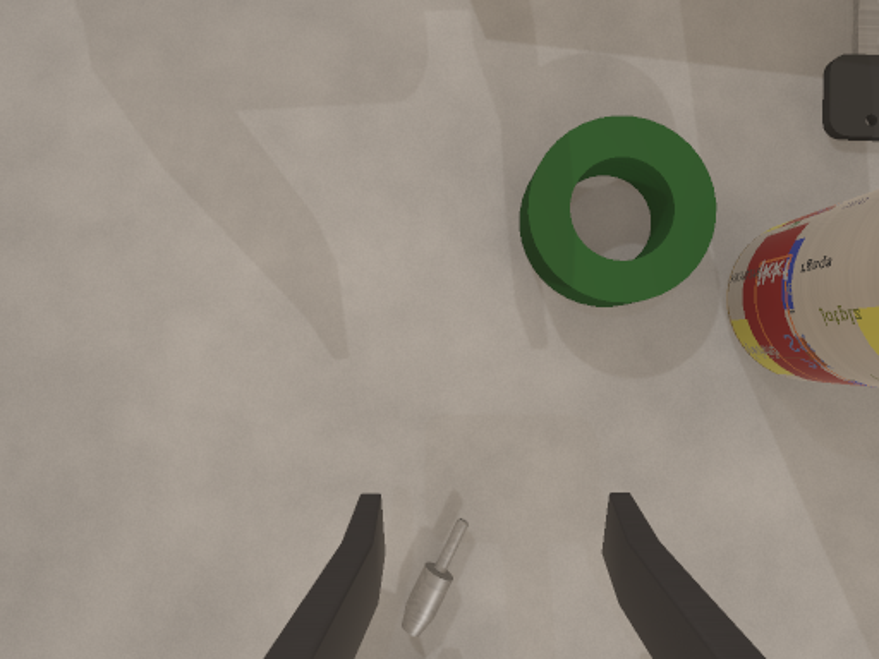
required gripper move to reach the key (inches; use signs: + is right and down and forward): [5, -4, 4]
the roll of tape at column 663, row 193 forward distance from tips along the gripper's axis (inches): 3
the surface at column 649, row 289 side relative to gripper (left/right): right
